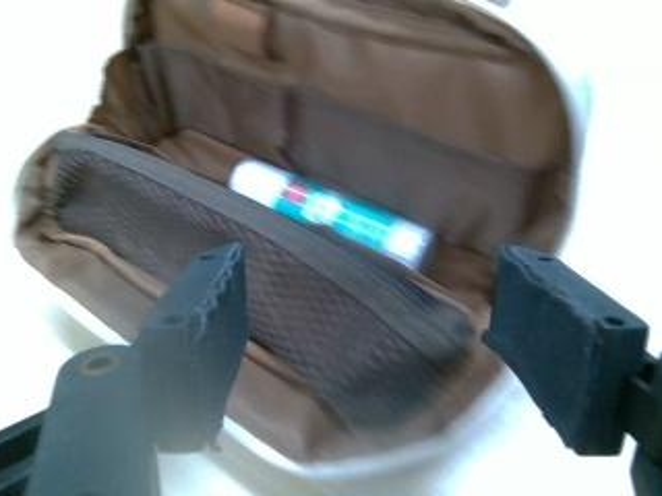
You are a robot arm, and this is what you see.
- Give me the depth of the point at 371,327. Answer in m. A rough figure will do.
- Roughly 0.14m from the viewpoint.
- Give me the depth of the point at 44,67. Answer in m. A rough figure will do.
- Roughly 0.34m from the viewpoint.
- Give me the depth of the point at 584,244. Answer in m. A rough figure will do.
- Roughly 0.22m from the viewpoint.
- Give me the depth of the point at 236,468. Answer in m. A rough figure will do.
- Roughly 0.17m from the viewpoint.
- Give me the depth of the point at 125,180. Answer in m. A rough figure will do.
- Roughly 0.18m from the viewpoint.
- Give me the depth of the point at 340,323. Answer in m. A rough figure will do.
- Roughly 0.15m from the viewpoint.
